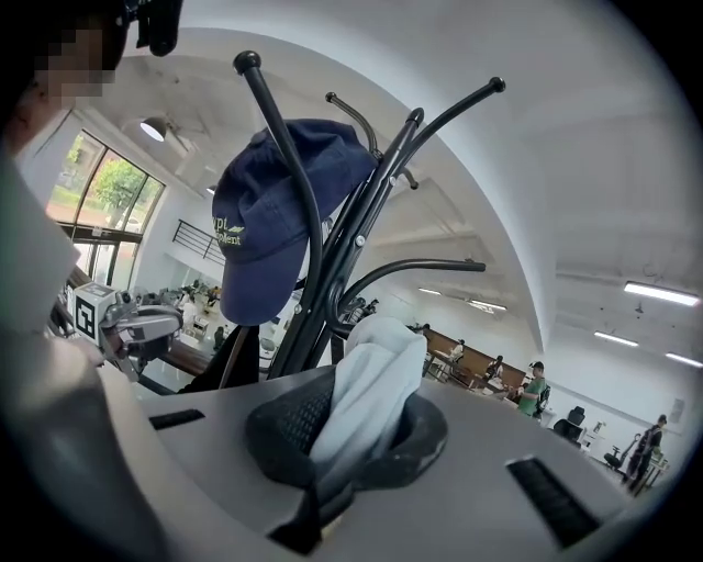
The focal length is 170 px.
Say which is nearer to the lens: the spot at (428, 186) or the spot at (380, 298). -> The spot at (428, 186).
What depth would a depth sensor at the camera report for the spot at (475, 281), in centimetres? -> 427 cm.
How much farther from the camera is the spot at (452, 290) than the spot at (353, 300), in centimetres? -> 512 cm.
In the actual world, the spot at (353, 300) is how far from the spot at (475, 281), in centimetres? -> 545 cm.
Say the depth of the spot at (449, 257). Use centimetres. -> 427 cm.
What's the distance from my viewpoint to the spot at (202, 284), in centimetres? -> 404 cm.
